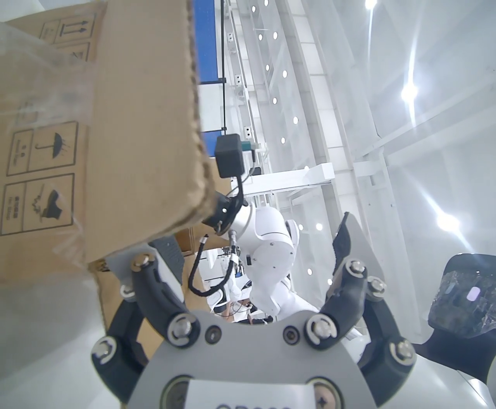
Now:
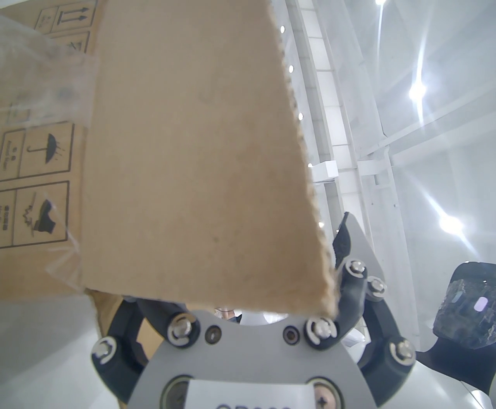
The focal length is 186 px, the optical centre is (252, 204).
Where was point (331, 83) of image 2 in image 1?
[324, 87]
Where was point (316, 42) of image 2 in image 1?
[308, 47]
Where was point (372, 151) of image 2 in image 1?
[367, 152]
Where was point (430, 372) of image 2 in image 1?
[428, 363]
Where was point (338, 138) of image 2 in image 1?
[333, 140]
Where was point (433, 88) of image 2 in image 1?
[425, 90]
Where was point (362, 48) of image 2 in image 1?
[354, 52]
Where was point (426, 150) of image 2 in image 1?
[420, 149]
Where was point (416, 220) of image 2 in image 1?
[413, 219]
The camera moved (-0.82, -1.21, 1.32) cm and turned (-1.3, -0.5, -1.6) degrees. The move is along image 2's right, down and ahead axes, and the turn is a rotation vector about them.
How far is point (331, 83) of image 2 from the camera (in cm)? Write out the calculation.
Match in image 1: (324, 87)
Lens distortion: small
Without the rotation = (324, 87) rotated by (1.3, 0.5, 1.6) degrees = (330, 83)
Shift in x = 330 - 331 = -1 px, too small to triangulate
Depth ≈ 521.8 cm
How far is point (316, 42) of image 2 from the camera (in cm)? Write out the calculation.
Match in image 1: (308, 47)
Lens distortion: too large to triangulate
Depth ≈ 526.0 cm
